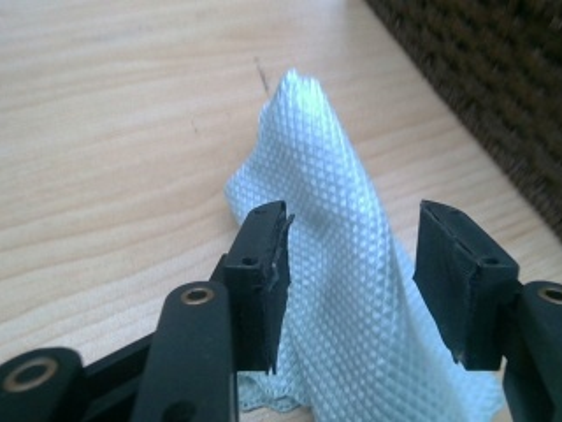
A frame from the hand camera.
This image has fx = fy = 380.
1. How far is it from the basket located at (x=557, y=115) over to the surface at (x=23, y=326)? In cm, please. Roughly is fine.
approximately 23cm
2. Is the surface at (x=427, y=122) more than 40cm from where the picture was taken? (Y/N)
N
3. Which one is more in the foreground, the surface at (x=492, y=331) or the surface at (x=23, y=326)?
the surface at (x=492, y=331)
4. Tell me if the basket located at (x=557, y=115) is beyond 6.6cm from the camera. (Y/N)
Y
5. From where this photo was taken, how far away is the surface at (x=520, y=218)? In cm, please. Roughly is fine.
approximately 16cm
